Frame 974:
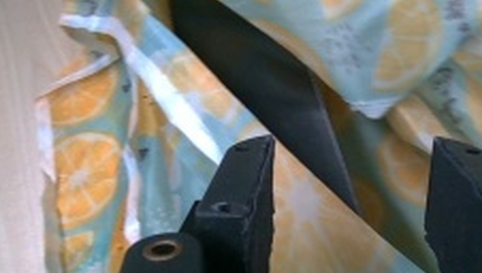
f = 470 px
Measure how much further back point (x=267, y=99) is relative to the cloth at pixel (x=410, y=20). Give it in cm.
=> About 3.6 centimeters
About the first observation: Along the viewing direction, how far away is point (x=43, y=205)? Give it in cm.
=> About 23.0 centimeters
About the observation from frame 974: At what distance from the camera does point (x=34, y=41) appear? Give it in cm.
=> About 28.6 centimeters
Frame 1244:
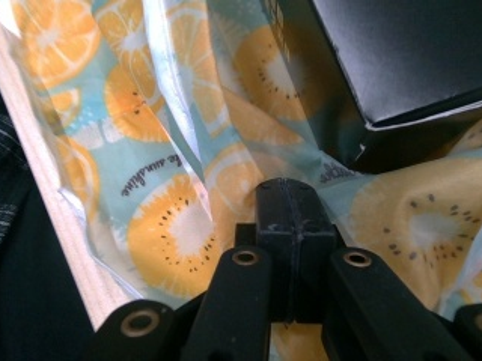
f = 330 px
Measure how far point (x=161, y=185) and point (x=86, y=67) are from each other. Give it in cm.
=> About 6.5 centimeters
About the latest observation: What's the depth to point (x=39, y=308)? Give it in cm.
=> About 18.4 centimeters
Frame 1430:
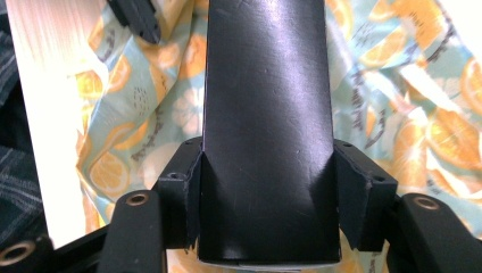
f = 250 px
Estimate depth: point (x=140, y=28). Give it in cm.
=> About 17.1 centimeters
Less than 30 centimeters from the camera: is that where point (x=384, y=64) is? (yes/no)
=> Yes
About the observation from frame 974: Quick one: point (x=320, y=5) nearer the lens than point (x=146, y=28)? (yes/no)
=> Yes
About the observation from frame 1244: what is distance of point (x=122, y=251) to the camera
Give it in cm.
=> About 12.2 centimeters
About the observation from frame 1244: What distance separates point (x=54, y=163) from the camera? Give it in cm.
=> About 13.6 centimeters
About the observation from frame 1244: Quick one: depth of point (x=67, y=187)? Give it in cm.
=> About 13.3 centimeters
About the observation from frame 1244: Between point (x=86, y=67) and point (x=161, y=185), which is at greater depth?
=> Point (x=86, y=67)
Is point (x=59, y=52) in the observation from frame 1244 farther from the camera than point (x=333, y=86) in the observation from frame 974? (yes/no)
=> No
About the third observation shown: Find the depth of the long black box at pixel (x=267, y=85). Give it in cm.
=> About 10.0 centimeters
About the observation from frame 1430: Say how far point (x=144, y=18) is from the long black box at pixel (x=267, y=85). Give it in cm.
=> About 11.8 centimeters
